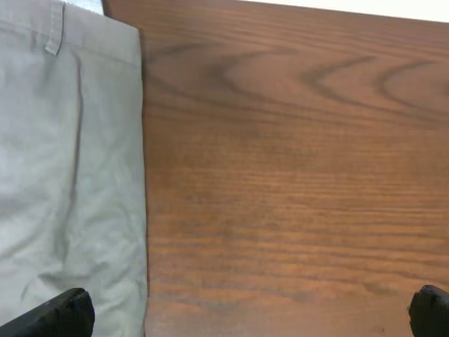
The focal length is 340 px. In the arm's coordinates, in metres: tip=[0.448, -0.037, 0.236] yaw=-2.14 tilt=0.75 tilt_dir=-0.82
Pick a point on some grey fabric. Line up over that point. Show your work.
Grey fabric: pixel (32, 170)
Spot straight below the gripper: (197, 286)
Offset right in the image ≈ -0.142 m
Offset up in the image ≈ 0.092 m
Image right, in the arm's axes = (cos(yaw), sin(yaw)) = (cos(-2.14), sin(-2.14)) = (-0.539, -0.842)
Image up, in the arm's axes = (-sin(yaw), cos(yaw)) = (0.842, -0.539)
Move = offset right * image right + offset up * image up = -0.142 * (-0.539, -0.842) + 0.092 * (0.842, -0.539) = (0.154, 0.070) m
Target = tip + move = (0.448, -0.037) + (0.154, 0.070) = (0.602, 0.033) m
Length of the move = sqrt(0.154^2 + 0.070^2) = 0.169 m
Already lined up (within 0.02 m)? 0.169 >= 0.02, so no
